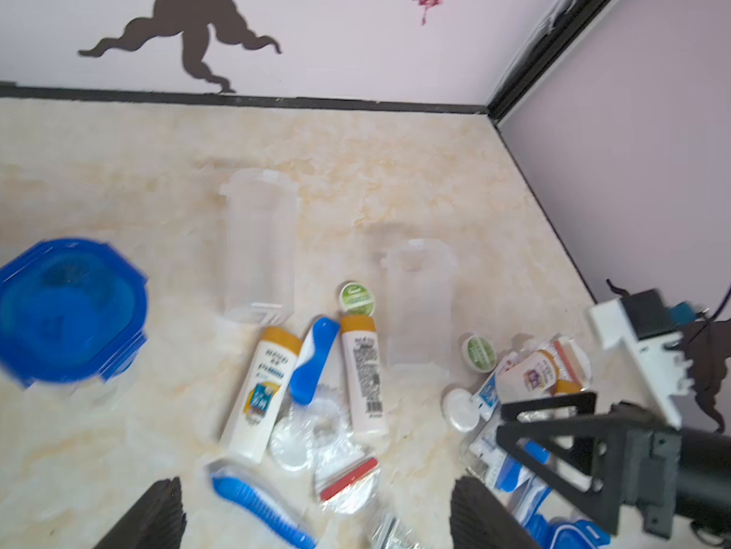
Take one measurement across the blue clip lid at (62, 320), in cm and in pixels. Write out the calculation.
Real size ≈ 8.4 cm
Edges: (48, 383), (83, 238)
Apparent size = √((83 − 48)² + (383 − 238)²) = 149 px
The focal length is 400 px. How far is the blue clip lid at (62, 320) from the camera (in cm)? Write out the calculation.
Depth = focal length × real size ÷ apparent size = 400 × 8.4 ÷ 149 = 22.6 cm
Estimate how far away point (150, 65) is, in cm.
51.2
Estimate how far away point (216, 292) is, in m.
0.43
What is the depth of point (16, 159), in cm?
41.1
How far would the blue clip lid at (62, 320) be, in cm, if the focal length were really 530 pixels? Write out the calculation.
Depth = focal length × real size ÷ apparent size = 530 × 8.4 ÷ 149 = 29.9 cm
